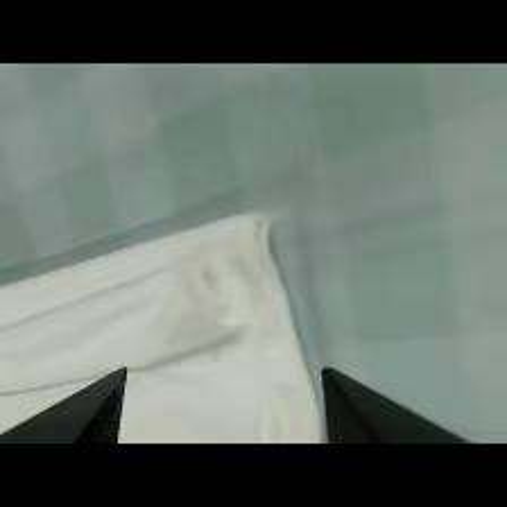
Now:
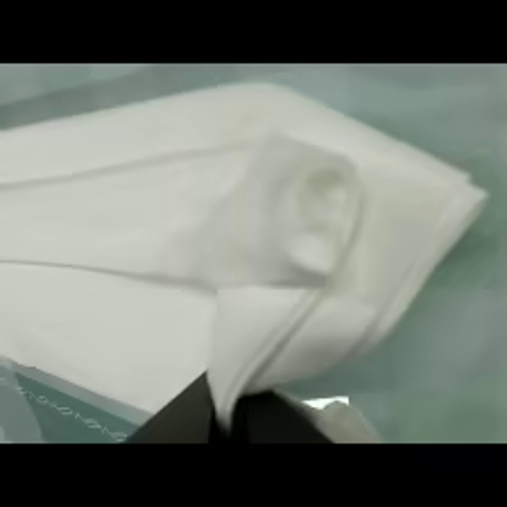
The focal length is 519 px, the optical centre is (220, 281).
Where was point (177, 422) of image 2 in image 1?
on the gripper
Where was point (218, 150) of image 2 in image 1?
[127, 275]
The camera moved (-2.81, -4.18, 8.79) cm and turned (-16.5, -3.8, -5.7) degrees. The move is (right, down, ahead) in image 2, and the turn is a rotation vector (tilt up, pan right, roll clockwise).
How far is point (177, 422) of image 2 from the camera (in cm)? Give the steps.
Match in image 1: it moves with the camera, so can't triangulate
Depth by eye ≈ 14.2 cm
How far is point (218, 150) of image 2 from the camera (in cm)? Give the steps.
Match in image 1: (127, 275)
Lens distortion: small
With the camera's turn undone = (127, 275) rotated by (16.5, 3.8, 5.7) degrees = (167, 114)
Disparity in x = 167 - 218 = -51 px
Pixels from centre = 167 - 220 = -53 px
Depth = (focal length · move right - pixels from centre · move ahead) / disparity = (519 · (-2.81) - (-53) · 8.79) / (-51) = (-1458.39 - (-465.87)) / (-51) = -992.52 / (-51) = 19.5 cm
